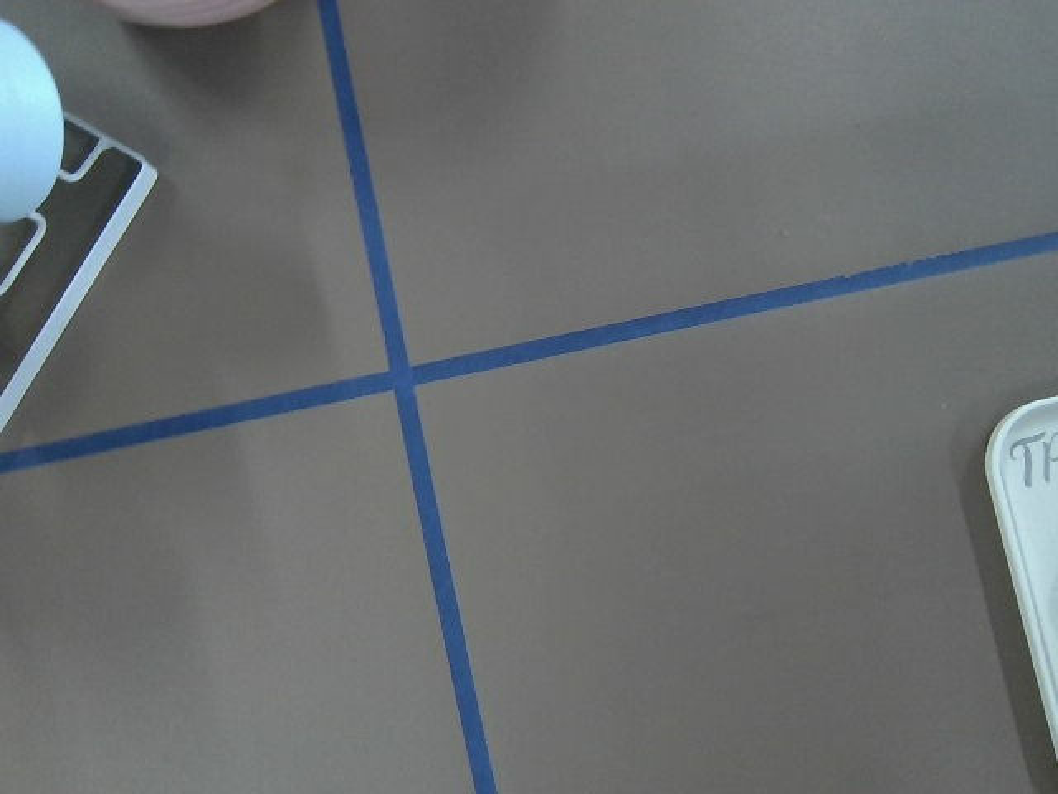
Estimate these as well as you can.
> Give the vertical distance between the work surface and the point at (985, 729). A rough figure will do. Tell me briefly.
Relative to the work surface, the height of the point at (985, 729) is 0 centimetres.
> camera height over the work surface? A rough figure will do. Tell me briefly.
The camera is 39 centimetres above the work surface.
